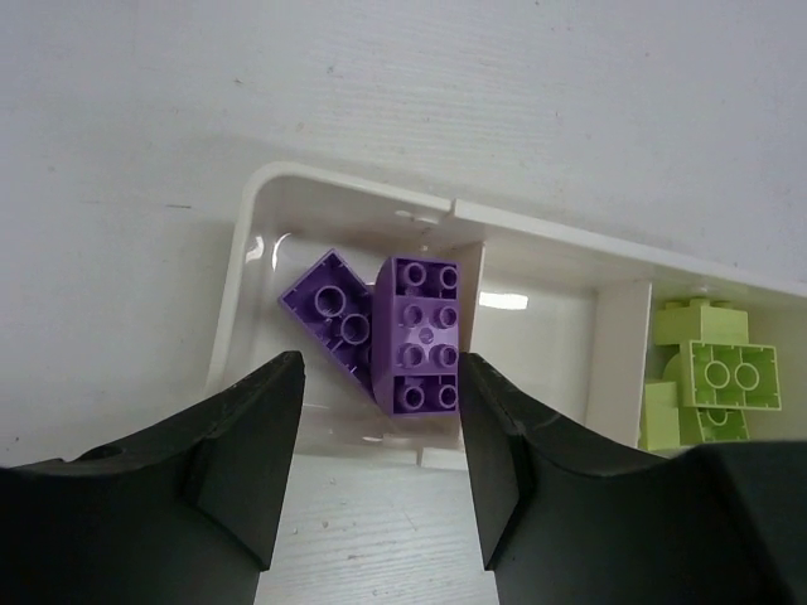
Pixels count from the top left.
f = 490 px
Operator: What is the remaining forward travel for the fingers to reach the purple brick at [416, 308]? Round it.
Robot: 4 cm
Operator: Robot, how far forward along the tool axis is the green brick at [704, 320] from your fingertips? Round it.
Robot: 7 cm
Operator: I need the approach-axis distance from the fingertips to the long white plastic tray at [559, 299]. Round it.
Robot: 9 cm
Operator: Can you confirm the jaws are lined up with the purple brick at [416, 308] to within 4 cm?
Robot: yep
